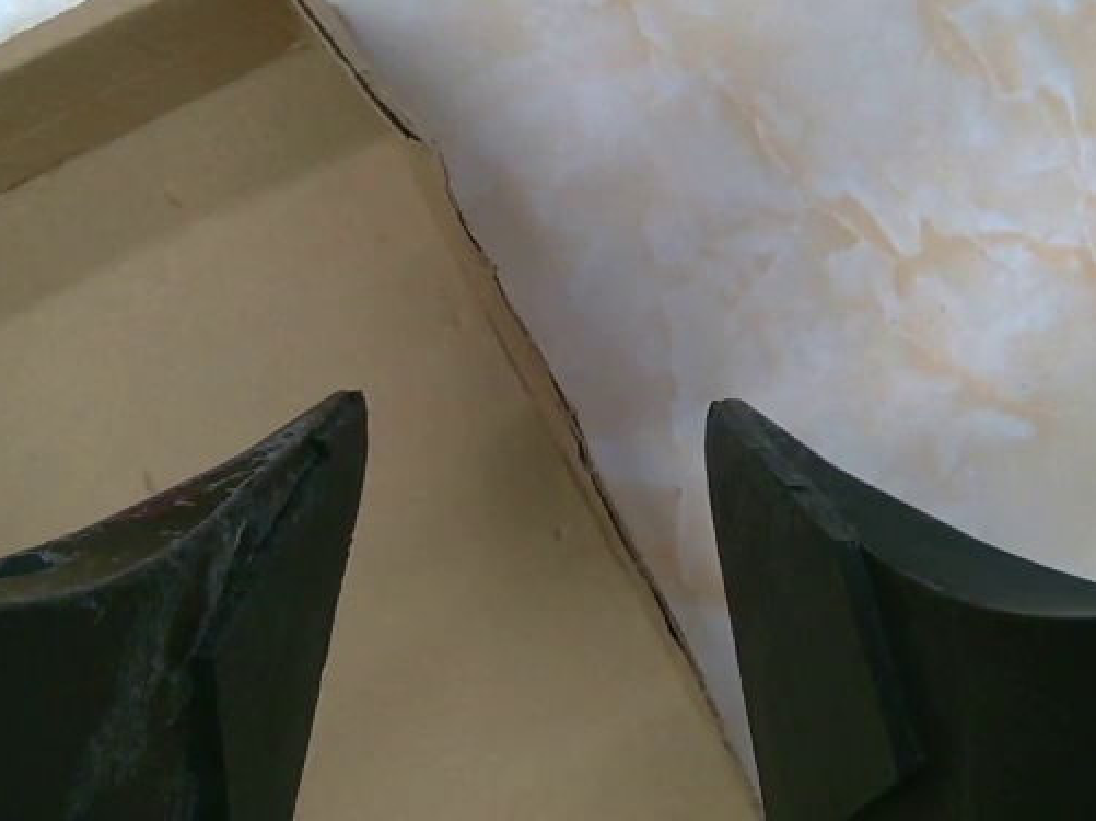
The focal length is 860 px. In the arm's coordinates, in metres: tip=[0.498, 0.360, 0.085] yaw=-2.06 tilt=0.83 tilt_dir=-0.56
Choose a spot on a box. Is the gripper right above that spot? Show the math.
Box: at (152, 228)
Going straight down, the gripper lands at: (512, 374)
Offset right in the image ≈ -0.085 m
Offset up in the image ≈ 0.035 m
Image right, in the arm's axes = (cos(yaw), sin(yaw)) = (cos(-2.06), sin(-2.06)) = (-0.470, -0.883)
Image up, in the arm's axes = (-sin(yaw), cos(yaw)) = (0.883, -0.470)
Move = offset right * image right + offset up * image up = -0.085 * (-0.470, -0.883) + 0.035 * (0.883, -0.470) = (0.071, 0.059) m
Target = tip + move = (0.498, 0.360) + (0.071, 0.059) = (0.569, 0.419) m
Distance to move = sqrt(0.071^2 + 0.059^2) = 0.092 m
Lined up (within 0.02 m)? 0.092 >= 0.02, so no
